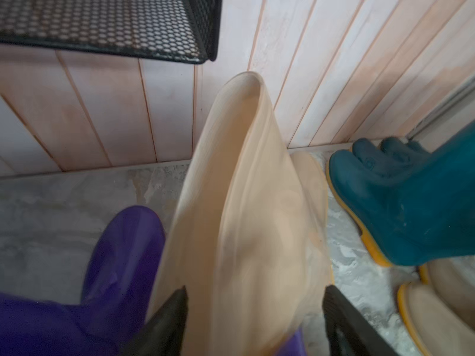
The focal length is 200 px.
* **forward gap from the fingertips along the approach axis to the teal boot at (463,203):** 16 centimetres.
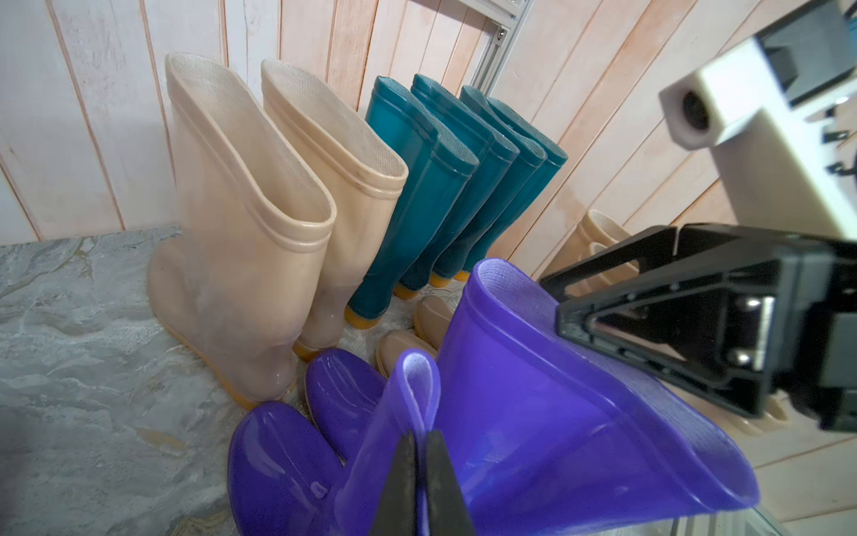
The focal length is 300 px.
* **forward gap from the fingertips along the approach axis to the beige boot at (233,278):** 12 centimetres.
